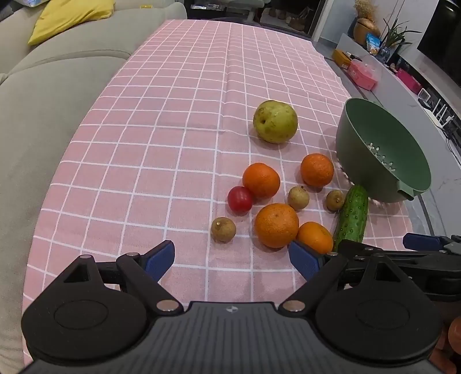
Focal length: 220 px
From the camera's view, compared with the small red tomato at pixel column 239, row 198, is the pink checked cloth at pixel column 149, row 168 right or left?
left
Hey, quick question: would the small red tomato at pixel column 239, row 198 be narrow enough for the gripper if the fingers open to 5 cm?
Yep.
